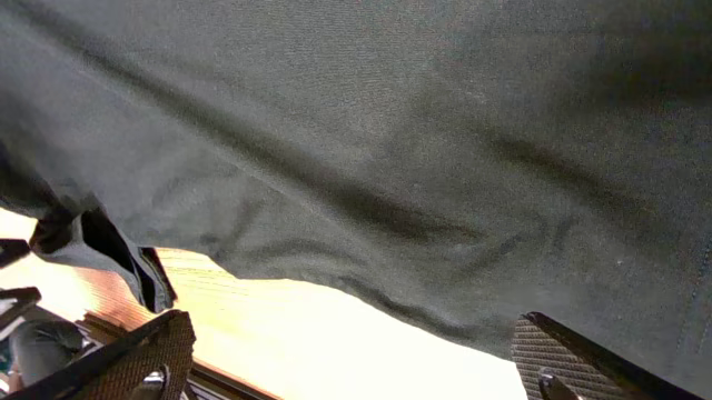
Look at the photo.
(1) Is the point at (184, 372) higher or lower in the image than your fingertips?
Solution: lower
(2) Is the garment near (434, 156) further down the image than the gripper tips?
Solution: no
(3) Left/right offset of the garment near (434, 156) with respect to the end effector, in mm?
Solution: right 35 millimeters
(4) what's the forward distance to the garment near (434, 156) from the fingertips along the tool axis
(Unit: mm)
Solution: about 78 millimeters
